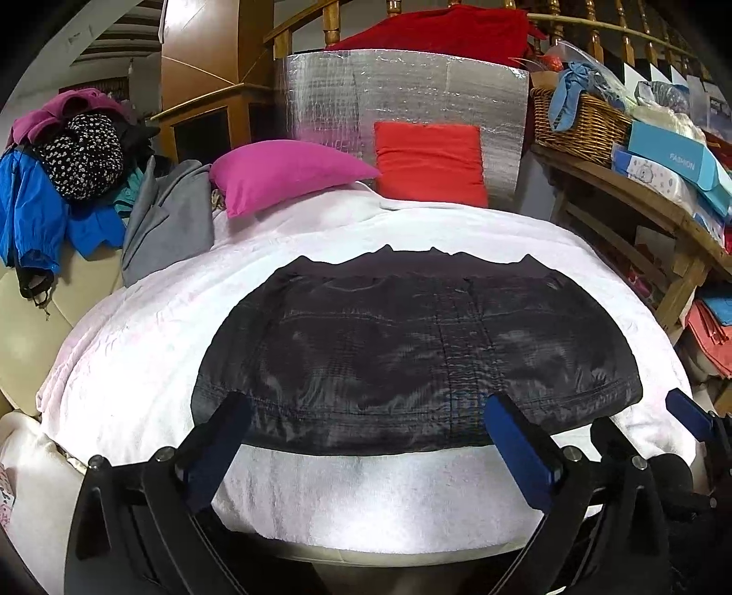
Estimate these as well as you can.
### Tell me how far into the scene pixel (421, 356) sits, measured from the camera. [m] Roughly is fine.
0.25 meters.

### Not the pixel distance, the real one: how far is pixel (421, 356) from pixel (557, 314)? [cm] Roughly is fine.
19 centimeters.

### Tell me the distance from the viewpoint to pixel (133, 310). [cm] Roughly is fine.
41 centimeters.

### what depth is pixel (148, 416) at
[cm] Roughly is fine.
25 centimeters.

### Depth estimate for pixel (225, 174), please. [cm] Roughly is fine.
58 centimeters.

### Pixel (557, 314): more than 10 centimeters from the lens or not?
Yep.

